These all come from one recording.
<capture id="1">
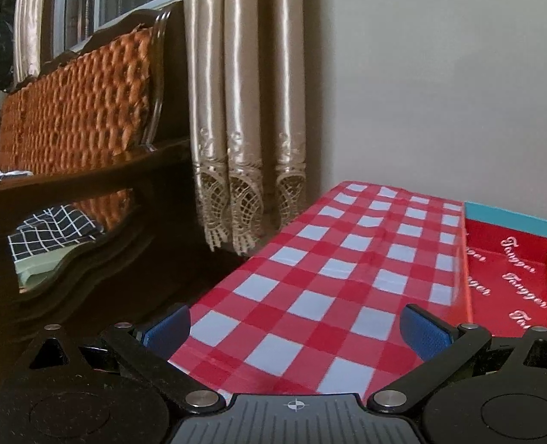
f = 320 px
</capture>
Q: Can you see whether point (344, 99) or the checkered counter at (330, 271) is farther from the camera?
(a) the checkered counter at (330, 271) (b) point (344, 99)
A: (b) point (344, 99)
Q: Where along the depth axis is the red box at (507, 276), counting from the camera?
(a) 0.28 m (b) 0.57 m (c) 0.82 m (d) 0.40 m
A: (a) 0.28 m
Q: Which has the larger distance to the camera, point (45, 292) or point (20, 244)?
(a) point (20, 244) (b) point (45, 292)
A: (a) point (20, 244)
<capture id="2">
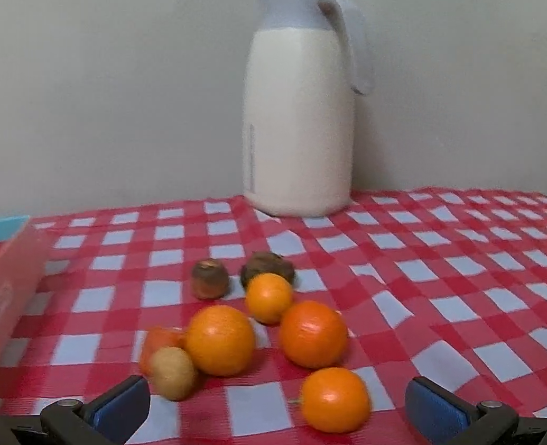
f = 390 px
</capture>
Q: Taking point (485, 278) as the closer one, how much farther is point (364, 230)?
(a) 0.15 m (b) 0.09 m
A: (b) 0.09 m
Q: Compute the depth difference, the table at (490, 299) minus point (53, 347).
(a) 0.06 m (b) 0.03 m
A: (a) 0.06 m
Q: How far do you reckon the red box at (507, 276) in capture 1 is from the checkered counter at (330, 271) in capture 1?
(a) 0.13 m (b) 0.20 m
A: (b) 0.20 m
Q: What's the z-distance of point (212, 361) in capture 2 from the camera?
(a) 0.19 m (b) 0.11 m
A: (a) 0.19 m
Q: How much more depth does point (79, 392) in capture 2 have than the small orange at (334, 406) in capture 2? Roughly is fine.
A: 0.03 m
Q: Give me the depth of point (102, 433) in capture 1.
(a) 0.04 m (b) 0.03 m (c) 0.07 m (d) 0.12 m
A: (a) 0.04 m
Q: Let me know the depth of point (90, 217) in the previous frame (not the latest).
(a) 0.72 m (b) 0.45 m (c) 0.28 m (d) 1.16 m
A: (a) 0.72 m
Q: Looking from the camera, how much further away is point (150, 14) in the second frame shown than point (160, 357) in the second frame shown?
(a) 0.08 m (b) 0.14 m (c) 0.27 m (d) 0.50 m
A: (c) 0.27 m
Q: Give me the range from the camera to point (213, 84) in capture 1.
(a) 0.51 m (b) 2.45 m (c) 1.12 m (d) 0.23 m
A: (a) 0.51 m
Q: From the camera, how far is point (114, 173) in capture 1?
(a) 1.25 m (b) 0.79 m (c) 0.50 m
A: (c) 0.50 m
